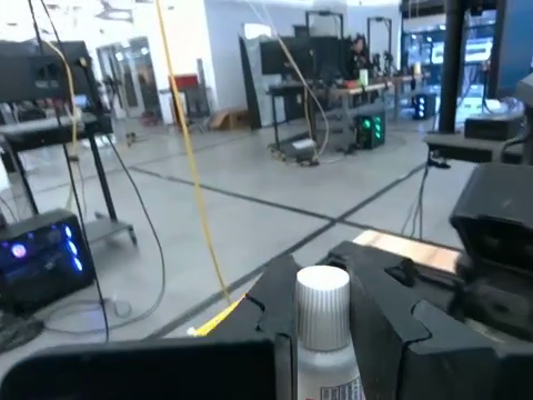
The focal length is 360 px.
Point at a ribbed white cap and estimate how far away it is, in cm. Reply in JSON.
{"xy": [322, 279], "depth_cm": 9.8}
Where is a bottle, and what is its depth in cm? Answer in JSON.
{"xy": [329, 376], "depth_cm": 9.4}
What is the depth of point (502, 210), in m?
0.148
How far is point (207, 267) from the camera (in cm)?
241.6
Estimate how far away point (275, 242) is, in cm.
270.1
